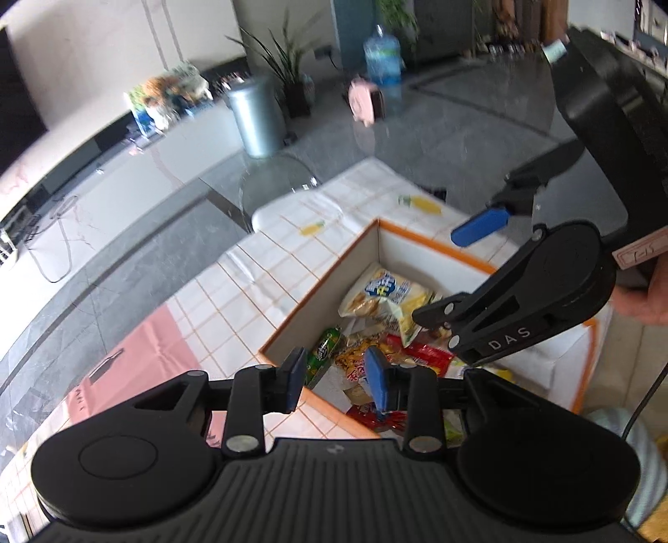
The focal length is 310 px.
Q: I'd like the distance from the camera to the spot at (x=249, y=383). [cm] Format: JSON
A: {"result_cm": 8.8}
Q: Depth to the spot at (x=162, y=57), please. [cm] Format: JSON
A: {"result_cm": 116.5}
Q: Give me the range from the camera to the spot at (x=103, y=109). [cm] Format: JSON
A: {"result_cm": 110.0}
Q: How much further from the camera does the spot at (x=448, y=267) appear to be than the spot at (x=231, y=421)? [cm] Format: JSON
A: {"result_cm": 29.6}
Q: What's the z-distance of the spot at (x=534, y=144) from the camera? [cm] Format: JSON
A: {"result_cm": 138.3}
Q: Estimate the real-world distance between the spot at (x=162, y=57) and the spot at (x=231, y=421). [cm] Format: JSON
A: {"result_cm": 188.4}
